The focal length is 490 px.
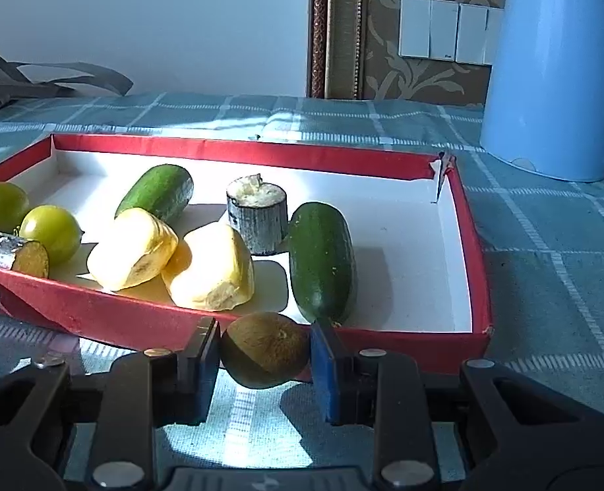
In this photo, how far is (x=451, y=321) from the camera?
23.3 cm

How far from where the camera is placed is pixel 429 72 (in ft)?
2.231

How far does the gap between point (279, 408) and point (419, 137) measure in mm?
371

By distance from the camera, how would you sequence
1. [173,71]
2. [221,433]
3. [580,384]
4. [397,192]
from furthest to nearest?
[173,71]
[397,192]
[580,384]
[221,433]

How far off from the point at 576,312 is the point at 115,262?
24.2 centimetres

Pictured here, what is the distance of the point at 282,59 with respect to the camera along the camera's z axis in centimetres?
71.0

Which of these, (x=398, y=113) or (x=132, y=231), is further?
(x=398, y=113)

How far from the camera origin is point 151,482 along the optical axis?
0.188 ft

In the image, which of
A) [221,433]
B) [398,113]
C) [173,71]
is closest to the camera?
[221,433]

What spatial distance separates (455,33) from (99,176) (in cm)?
54.2

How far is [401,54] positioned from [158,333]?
0.605 meters

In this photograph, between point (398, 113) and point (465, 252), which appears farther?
point (398, 113)

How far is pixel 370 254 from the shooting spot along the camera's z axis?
284 mm

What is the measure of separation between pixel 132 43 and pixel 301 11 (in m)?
0.276

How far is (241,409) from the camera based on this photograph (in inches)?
7.26

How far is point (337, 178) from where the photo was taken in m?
0.346

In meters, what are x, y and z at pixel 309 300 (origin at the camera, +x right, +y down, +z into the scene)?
(0.003, 0.024, 0.218)

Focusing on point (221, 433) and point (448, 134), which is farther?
point (448, 134)

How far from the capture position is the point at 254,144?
0.350 m

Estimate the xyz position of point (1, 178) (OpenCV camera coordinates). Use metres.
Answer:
(-0.216, -0.046, 0.308)

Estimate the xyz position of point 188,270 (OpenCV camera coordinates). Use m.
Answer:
(-0.054, 0.012, 0.230)

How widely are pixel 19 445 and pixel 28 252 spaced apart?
183 millimetres

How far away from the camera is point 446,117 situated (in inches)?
22.06
